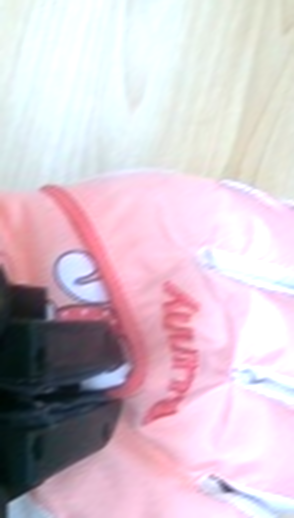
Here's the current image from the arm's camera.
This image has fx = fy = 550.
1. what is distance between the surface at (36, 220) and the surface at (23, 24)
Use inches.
4.2
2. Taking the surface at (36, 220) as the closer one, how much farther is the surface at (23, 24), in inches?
3.0
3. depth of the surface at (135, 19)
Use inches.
8.7
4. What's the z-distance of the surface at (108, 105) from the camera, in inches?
8.4
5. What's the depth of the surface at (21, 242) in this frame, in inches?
4.6
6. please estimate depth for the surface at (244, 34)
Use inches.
9.9
